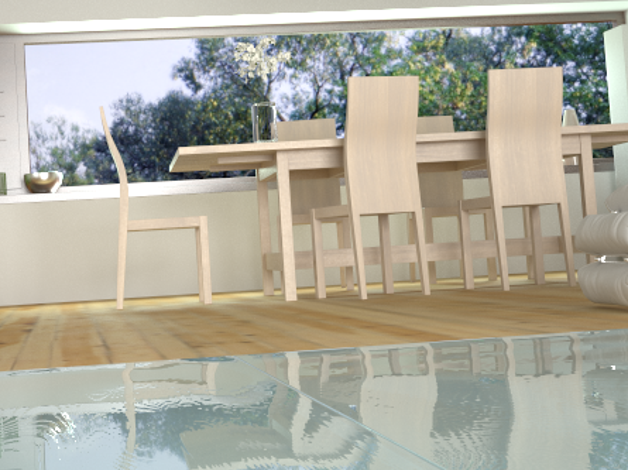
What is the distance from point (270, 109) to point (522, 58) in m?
3.04

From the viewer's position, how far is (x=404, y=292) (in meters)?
6.24

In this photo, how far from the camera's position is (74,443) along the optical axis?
170cm

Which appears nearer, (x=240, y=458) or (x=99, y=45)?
(x=240, y=458)

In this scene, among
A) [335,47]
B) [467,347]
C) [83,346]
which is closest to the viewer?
[467,347]

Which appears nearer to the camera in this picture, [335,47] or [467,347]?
[467,347]

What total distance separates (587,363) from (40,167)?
629cm

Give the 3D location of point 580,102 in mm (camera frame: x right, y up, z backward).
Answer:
(1869, 940, -8979)

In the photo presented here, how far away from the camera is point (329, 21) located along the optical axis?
8.56m

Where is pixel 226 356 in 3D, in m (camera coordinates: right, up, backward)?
(-0.21, -0.29, -3.01)

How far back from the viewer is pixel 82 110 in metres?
8.28

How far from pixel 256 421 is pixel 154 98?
6726 millimetres

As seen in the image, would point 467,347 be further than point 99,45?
No

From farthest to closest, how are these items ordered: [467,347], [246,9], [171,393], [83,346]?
1. [246,9]
2. [83,346]
3. [467,347]
4. [171,393]

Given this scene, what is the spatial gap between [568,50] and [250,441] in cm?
772

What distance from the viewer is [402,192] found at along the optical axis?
19.3 ft

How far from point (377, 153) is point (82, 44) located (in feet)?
10.5

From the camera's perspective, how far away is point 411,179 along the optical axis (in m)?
5.91

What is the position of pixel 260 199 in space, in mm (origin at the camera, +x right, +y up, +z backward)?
(-298, 196, -6929)

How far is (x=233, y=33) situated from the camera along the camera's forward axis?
27.8 ft

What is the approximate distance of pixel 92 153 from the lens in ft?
27.2

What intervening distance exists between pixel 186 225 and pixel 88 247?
183 cm

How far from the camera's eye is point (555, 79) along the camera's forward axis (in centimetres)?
589
